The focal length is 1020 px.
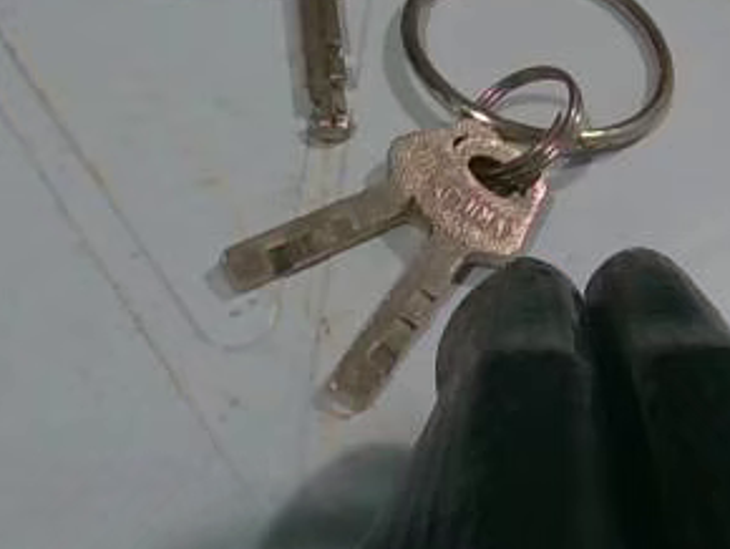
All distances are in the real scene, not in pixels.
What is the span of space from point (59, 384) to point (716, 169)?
0.088m

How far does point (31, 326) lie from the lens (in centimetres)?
11.6

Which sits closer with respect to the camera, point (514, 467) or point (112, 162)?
point (514, 467)

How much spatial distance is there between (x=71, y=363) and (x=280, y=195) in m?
0.031

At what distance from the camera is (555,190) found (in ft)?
0.432

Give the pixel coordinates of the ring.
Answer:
[534,51]

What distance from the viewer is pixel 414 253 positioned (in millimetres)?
126

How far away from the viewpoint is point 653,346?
7.9 centimetres

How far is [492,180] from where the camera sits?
0.134 meters

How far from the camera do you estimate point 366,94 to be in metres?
0.138

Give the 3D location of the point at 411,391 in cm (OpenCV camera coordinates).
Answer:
(0.6, 1.3, 11.8)

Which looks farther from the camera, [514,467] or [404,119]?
[404,119]

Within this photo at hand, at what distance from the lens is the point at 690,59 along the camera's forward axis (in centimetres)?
14.9

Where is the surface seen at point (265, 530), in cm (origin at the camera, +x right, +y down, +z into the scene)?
(-1.0, 2.6, 10.8)

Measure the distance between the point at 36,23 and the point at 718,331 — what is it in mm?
97

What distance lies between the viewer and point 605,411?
7.7cm

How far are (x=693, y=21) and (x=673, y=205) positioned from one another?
0.038 m

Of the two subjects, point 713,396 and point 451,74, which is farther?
point 451,74
